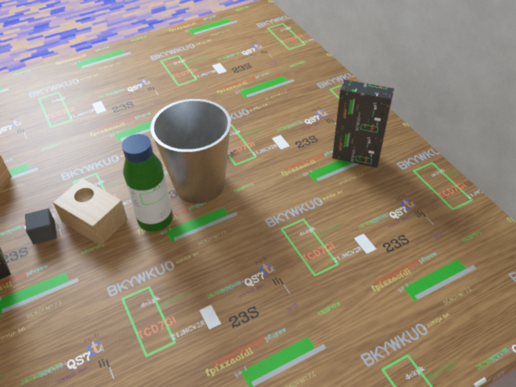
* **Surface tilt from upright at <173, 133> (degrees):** 8°
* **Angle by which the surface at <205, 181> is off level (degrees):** 82°
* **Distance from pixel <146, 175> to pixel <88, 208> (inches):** 4 inches
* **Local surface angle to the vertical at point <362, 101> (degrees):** 0°
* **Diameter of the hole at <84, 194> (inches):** 1 inch
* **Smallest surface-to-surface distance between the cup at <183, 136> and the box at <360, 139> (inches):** 5 inches
